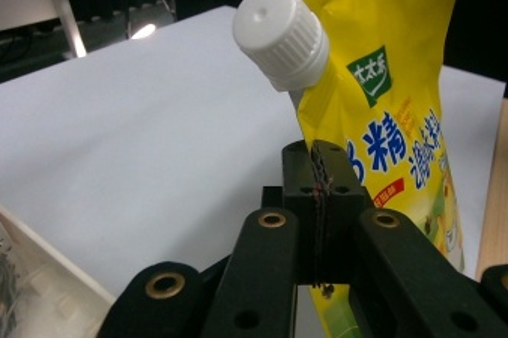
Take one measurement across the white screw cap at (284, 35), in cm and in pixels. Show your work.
Real size ≈ 2.2 cm
Opposite edges: (254, 61), (312, 13)
Size in pixels = √((312 − 254)² + (61 − 13)²) = 75 px
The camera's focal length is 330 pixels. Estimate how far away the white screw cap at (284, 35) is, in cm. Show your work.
Depth = focal length × real size ÷ size in pixels = 330 × 2.2 ÷ 75 = 9.7 cm
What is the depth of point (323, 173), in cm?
9.4
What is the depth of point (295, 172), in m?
0.096
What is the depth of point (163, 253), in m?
0.221
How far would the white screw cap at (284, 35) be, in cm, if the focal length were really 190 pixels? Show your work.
Depth = focal length × real size ÷ size in pixels = 190 × 2.2 ÷ 75 = 5.6 cm
